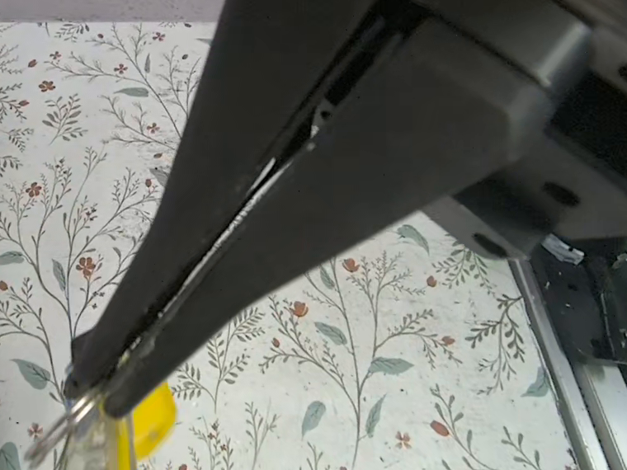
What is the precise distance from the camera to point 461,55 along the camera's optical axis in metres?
0.084

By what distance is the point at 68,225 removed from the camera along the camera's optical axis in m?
0.432

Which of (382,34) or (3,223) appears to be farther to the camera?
(3,223)

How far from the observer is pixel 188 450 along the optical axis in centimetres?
36.8

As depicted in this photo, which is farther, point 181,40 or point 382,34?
point 181,40

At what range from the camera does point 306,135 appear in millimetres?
94

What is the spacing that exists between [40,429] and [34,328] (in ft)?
0.230

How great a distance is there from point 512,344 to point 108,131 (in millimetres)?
354

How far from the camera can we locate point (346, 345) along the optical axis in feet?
1.428

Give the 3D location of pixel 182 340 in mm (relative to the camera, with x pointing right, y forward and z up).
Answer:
(-22, 95, -17)

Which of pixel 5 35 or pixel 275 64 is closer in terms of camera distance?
pixel 275 64

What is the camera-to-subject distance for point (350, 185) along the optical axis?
8.8 centimetres

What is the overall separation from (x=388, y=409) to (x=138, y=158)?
0.270 meters

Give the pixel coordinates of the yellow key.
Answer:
(149,417)

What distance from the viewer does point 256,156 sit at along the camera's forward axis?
88 millimetres

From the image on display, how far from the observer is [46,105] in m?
0.496

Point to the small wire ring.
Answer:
[64, 425]

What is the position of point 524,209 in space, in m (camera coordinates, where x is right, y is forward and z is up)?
(0.039, 0.136, 0.005)

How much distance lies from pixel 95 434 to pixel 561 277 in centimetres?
44.0
